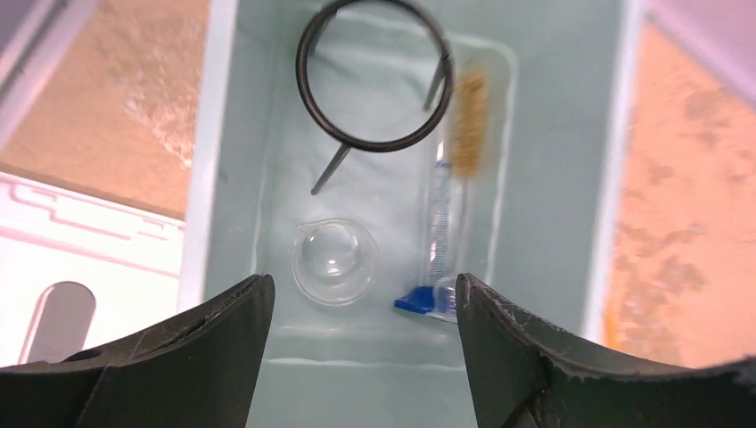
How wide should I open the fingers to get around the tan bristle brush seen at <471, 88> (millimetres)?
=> 28 millimetres.
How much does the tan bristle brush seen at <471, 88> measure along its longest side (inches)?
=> 3.6 inches.
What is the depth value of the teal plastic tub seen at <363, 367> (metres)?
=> 0.287 metres.
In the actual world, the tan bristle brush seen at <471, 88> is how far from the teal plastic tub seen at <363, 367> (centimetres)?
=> 23.9 centimetres.
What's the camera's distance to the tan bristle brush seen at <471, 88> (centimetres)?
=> 31.9 centimetres.
